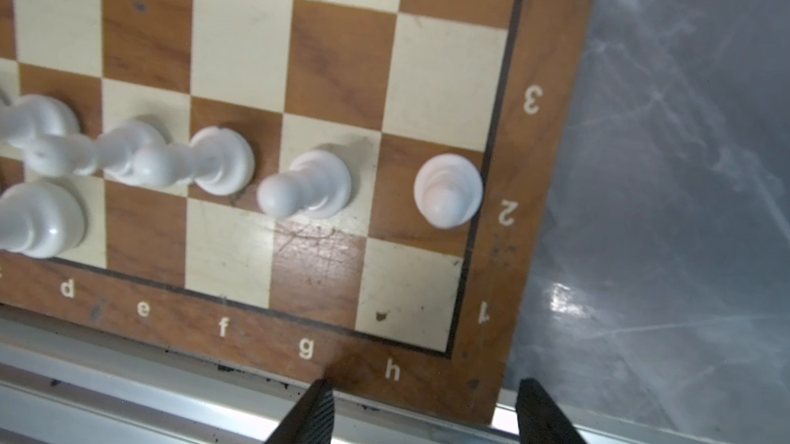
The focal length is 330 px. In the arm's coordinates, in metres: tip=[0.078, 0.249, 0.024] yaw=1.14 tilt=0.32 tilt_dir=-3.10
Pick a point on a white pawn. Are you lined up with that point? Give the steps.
White pawn: at (312, 189)
Spot straight below the gripper: (422, 392)
Offset right in the picture ≈ -0.023 m
Offset up in the picture ≈ 0.057 m
Picture right, in the arm's axes = (cos(yaw), sin(yaw)) = (cos(1.14), sin(1.14)) = (0.418, 0.909)
Picture up, in the arm's axes = (-sin(yaw), cos(yaw)) = (-0.909, 0.418)
Move = offset right × picture right + offset up × picture up = -0.023 × (0.418, 0.909) + 0.057 × (-0.909, 0.418) = (-0.061, 0.003) m
New position = tip + move = (0.078, 0.249) + (-0.061, 0.003) = (0.017, 0.252) m
Length of the move = √((-0.061)² + 0.003²) = 0.061 m
Lined up (within 0.02 m)? 0.061 ≥ 0.02, so no
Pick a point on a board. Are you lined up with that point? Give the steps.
Board: at (387, 43)
Spot straight below the gripper: (422, 392)
Offset right in the picture ≈ -0.007 m
Offset up in the picture ≈ 0.088 m
Picture right, in the arm's axes = (cos(yaw), sin(yaw)) = (cos(1.14), sin(1.14)) = (0.418, 0.909)
Picture up, in the arm's axes = (-sin(yaw), cos(yaw)) = (-0.909, 0.418)
Move = offset right × picture right + offset up × picture up = -0.007 × (0.418, 0.909) + 0.088 × (-0.909, 0.418) = (-0.083, 0.030) m
New position = tip + move = (0.078, 0.249) + (-0.083, 0.030) = (-0.005, 0.279) m
Length of the move = √((-0.083)² + 0.030²) = 0.088 m
Lined up (within 0.02 m)? 0.088 ≥ 0.02, so no
